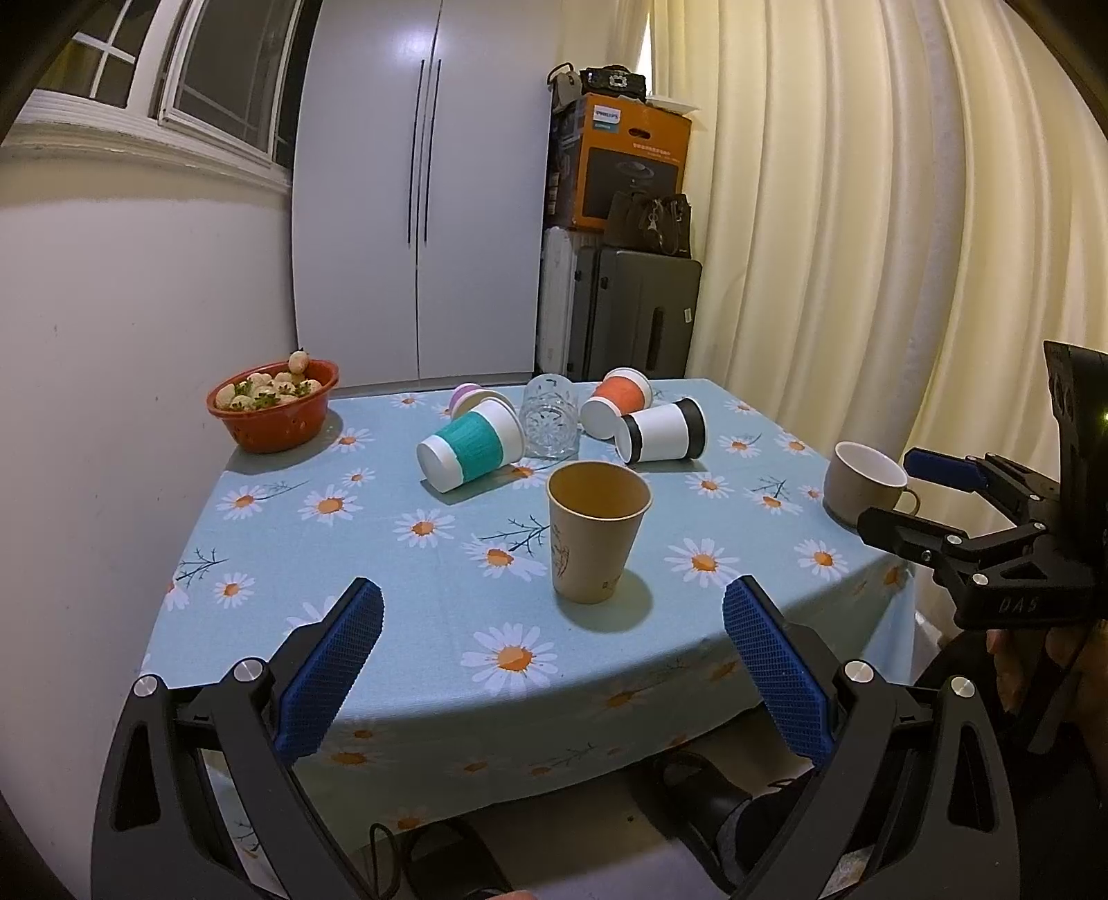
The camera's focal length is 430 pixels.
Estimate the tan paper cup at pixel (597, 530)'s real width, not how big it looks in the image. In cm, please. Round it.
Roughly 6 cm.

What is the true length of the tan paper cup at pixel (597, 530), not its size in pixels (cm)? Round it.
Roughly 10 cm.

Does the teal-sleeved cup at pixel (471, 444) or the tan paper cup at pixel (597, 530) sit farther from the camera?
The teal-sleeved cup.

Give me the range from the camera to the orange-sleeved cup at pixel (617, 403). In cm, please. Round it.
Roughly 51 cm.

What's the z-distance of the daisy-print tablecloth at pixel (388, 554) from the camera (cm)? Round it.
Roughly 33 cm.

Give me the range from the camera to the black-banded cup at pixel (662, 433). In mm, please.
Roughly 459 mm.

